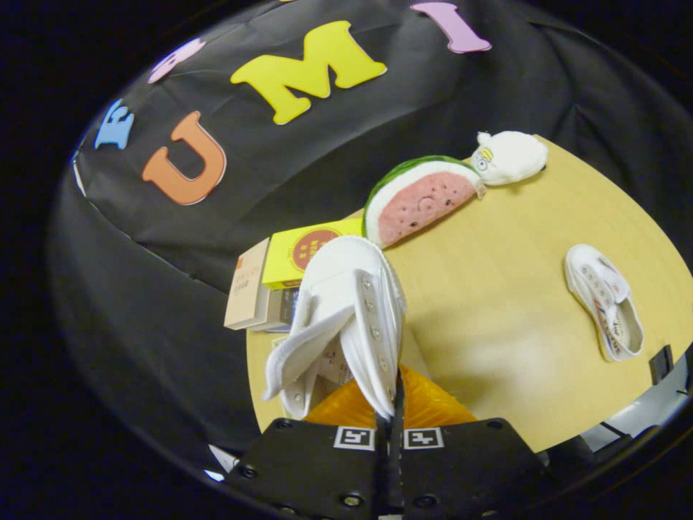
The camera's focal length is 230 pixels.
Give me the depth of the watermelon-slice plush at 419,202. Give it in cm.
43.5 cm

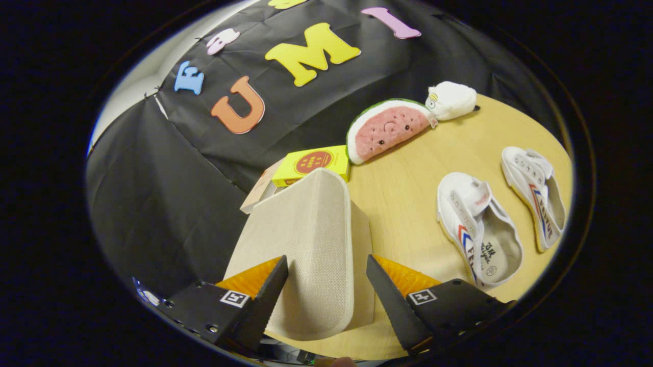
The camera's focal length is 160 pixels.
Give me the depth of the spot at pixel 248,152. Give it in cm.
81.4 cm

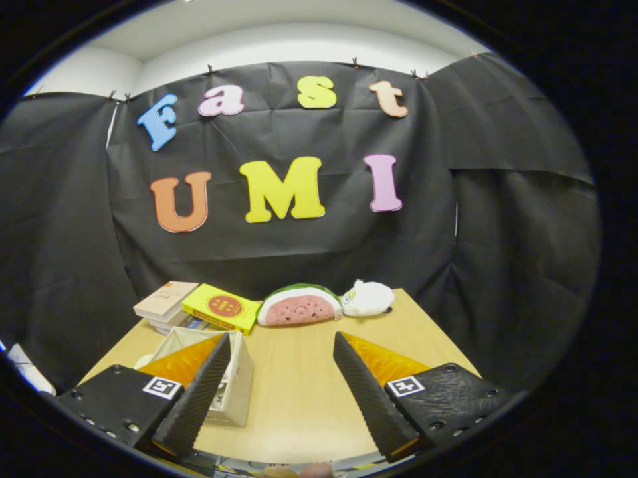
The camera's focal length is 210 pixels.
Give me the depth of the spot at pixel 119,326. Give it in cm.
62.7 cm

